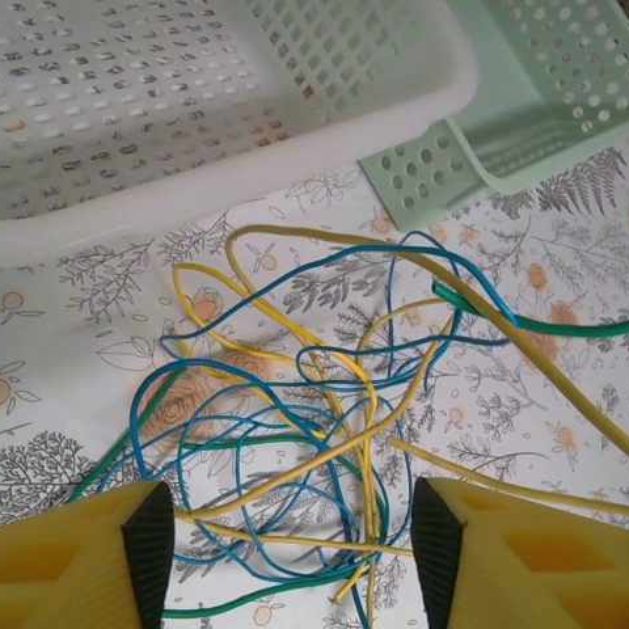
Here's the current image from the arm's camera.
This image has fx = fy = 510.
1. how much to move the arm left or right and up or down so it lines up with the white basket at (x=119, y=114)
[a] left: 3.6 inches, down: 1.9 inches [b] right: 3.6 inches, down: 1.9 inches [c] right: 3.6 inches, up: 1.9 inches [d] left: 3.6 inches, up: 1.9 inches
d
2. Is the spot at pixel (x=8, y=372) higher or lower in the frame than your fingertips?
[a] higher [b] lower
a
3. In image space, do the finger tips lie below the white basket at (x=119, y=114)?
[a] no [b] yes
b
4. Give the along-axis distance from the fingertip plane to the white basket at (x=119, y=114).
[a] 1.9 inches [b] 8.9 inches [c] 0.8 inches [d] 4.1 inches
b
